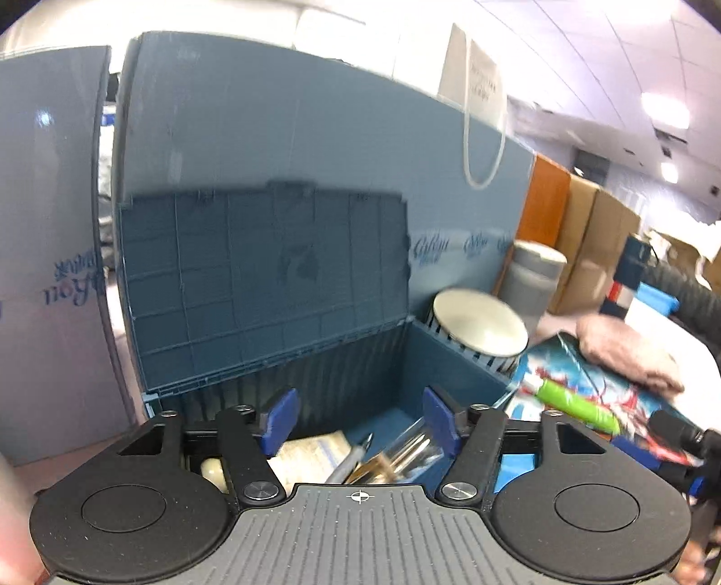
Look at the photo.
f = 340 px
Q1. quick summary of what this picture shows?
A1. A black and grey two-fingered gripper faces a blue box holding a few small items, with grey-blue panels behind it and assorted objects to the right.

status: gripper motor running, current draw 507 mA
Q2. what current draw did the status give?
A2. 507 mA

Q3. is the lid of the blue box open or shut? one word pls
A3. Open

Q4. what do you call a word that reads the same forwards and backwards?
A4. It's called a palindrome.

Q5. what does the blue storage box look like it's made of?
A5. It looks like it's made of plastic.

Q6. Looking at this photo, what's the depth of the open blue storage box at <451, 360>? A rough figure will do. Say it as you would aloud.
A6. ten inches

